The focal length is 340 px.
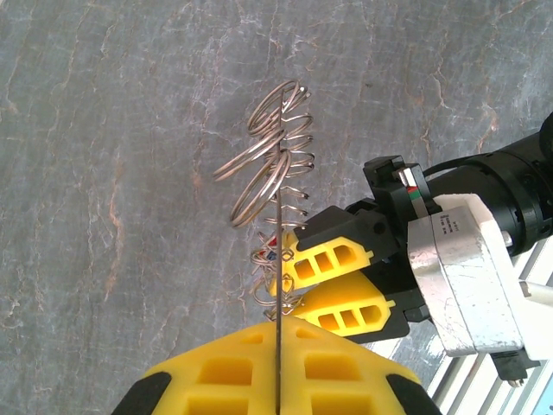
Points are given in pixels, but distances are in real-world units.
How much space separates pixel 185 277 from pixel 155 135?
18.1 centimetres

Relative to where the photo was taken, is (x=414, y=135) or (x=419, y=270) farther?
(x=414, y=135)

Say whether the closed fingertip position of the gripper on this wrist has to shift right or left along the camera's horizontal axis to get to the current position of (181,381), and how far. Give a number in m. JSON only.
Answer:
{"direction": "left", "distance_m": 0.018}

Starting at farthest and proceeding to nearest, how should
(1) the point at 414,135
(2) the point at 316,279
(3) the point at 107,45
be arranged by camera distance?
(3) the point at 107,45 > (1) the point at 414,135 > (2) the point at 316,279

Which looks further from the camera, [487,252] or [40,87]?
[40,87]

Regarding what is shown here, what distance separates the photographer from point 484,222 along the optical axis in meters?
0.108

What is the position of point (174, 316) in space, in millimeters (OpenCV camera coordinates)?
(-118, 131, 411)

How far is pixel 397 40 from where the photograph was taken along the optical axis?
41.2 cm

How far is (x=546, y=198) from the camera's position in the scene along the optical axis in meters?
0.174

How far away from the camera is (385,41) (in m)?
0.413

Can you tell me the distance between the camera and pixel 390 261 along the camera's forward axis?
197mm

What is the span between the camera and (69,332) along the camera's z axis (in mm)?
418

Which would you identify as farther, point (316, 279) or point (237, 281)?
point (237, 281)

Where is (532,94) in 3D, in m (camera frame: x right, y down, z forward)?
(0.309, -0.135, 0.400)

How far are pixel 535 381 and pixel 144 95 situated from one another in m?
0.574

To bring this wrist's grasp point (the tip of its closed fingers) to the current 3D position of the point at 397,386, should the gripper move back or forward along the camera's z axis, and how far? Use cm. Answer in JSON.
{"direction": "back", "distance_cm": 3.4}

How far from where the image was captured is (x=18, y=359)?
1.378 feet

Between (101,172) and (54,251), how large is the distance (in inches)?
4.55

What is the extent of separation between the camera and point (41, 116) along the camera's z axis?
1.420 ft

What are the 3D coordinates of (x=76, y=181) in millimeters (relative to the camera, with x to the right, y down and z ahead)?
(-247, -33, 426)

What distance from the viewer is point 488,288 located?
0.341 feet

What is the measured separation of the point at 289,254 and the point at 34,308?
1.318 feet

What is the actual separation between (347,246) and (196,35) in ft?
1.213

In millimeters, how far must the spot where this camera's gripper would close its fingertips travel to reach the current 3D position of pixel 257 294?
321

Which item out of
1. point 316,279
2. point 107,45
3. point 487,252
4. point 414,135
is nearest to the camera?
point 487,252

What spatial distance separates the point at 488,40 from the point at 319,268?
15.80 inches

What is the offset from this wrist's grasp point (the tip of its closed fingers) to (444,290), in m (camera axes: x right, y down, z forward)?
(0.054, -0.008, 0.015)
